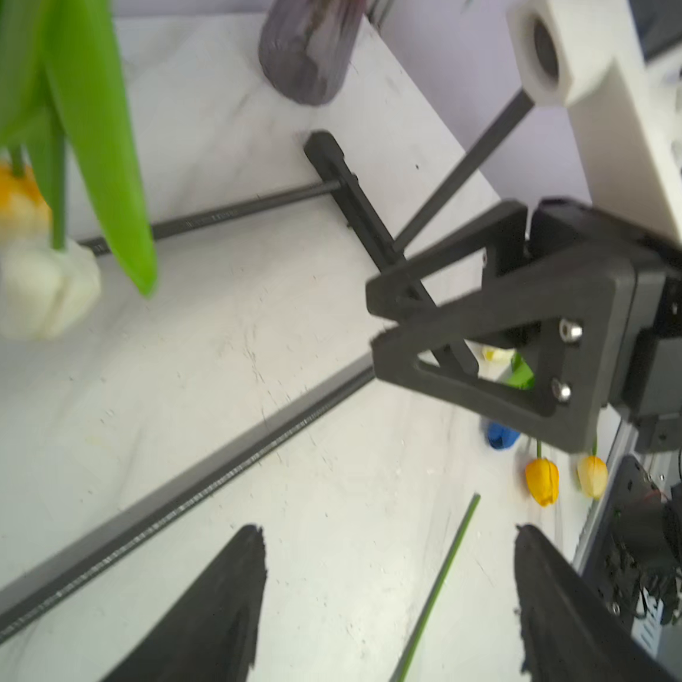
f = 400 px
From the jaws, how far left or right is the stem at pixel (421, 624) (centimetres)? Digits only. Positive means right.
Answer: +2
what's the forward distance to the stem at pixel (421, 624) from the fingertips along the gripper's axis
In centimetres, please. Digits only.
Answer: 12
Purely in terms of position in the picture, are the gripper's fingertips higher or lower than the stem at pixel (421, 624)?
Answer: higher
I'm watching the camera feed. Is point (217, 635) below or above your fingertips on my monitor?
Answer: below
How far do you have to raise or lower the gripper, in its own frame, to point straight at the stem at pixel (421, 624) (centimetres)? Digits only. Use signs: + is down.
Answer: +26
